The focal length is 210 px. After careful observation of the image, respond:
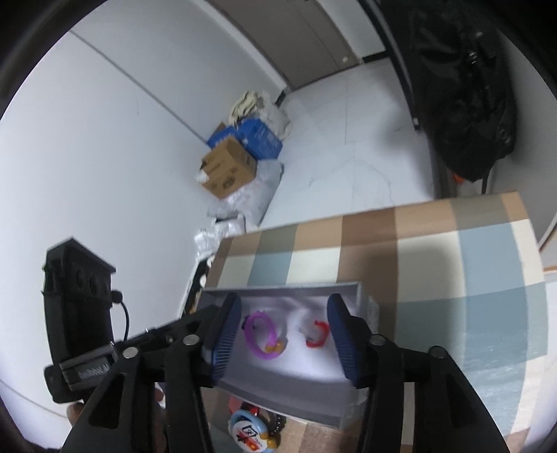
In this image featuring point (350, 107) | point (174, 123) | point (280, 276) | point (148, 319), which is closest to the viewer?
point (280, 276)

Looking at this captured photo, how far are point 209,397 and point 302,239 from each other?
0.250 m

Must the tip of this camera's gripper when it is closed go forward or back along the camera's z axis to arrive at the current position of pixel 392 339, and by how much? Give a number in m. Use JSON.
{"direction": "forward", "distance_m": 0.022}

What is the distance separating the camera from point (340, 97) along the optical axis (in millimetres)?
1324

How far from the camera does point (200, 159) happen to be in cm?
117.1

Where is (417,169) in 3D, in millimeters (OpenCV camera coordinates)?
(523, -286, 689)

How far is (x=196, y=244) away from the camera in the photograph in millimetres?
1091

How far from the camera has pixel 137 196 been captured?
0.859m

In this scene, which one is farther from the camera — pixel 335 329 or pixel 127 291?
pixel 127 291

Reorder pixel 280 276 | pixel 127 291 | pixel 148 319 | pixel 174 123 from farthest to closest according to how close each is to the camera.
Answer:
pixel 174 123 → pixel 148 319 → pixel 127 291 → pixel 280 276

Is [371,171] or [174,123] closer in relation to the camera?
[371,171]

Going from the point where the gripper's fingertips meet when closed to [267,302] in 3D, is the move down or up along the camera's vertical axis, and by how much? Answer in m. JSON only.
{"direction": "down", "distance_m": 0.027}

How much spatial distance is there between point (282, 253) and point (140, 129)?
1136 millimetres

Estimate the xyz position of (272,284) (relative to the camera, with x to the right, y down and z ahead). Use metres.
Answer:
(-0.015, 0.053, 0.263)

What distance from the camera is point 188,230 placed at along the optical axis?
108.7 centimetres

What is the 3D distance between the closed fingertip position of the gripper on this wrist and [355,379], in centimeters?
7.2

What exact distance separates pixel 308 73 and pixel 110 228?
231.2 centimetres

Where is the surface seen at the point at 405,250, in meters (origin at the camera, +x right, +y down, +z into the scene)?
(0.117, 0.008, 0.183)

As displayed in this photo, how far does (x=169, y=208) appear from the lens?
3.281ft

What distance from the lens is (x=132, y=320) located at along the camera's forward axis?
78.2cm

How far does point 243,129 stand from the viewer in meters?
1.151

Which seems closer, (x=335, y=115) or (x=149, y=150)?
(x=149, y=150)

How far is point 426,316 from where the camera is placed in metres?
0.142

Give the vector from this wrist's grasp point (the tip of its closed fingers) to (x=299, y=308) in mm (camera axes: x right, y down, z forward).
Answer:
(14, 30, 79)

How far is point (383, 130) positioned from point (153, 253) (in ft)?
4.280

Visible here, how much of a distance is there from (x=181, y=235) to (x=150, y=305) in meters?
0.405

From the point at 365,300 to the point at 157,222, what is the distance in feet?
3.518
